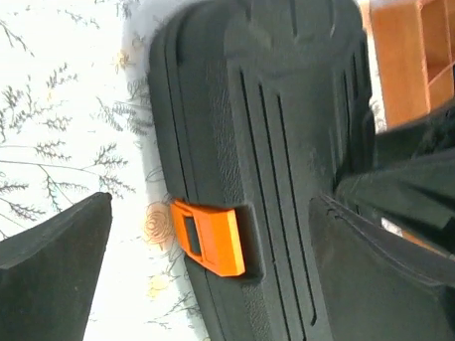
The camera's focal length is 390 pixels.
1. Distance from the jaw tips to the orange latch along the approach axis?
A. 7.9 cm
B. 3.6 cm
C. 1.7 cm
C.
